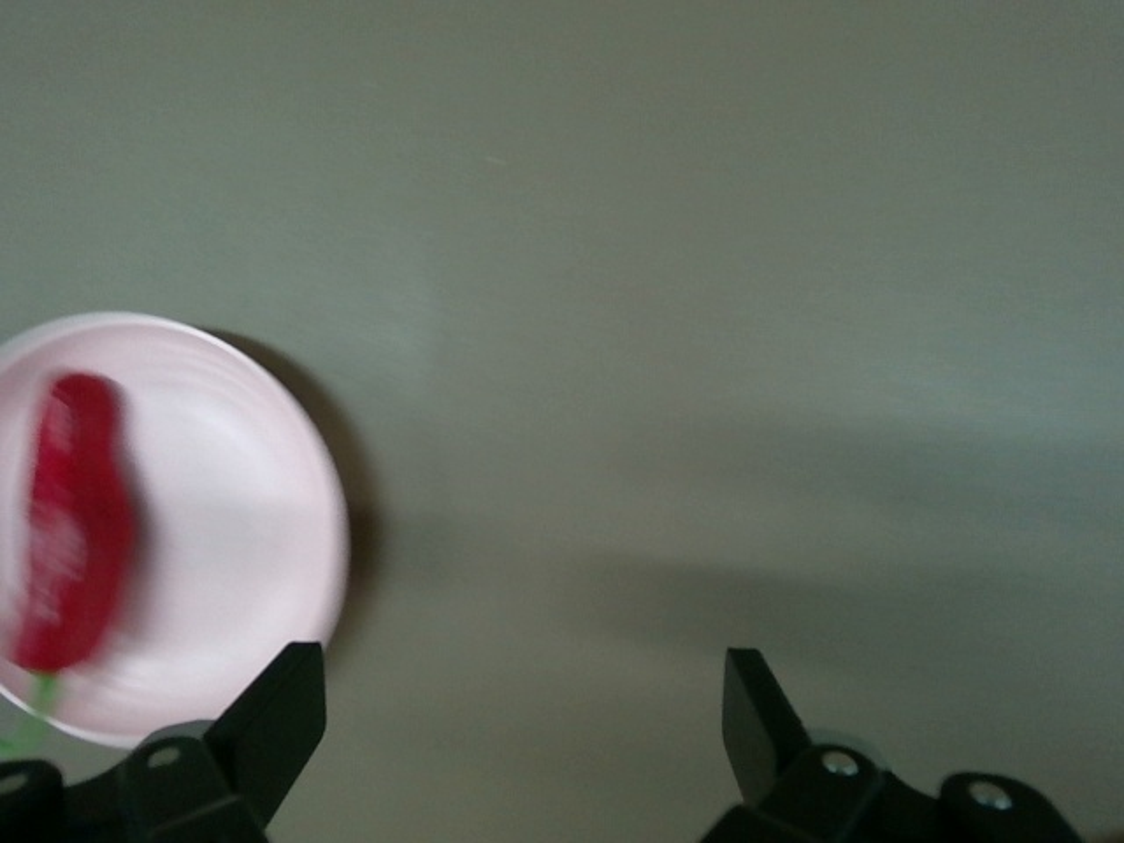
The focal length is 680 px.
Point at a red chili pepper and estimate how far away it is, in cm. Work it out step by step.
Pixel: (76, 529)
Edge pixels: (65, 668), (96, 376)
Size in the image = √((96 − 65)² + (668 − 376)²) = 294 px
Actual size ≈ 13.1 cm
Depth = focal length × actual size / size in the image = 680 × 13.1 / 294 = 30.3 cm
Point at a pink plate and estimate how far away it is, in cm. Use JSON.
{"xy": [248, 529], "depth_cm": 32.2}
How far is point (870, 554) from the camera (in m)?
0.314
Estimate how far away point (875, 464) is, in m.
0.312
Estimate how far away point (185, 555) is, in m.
0.325
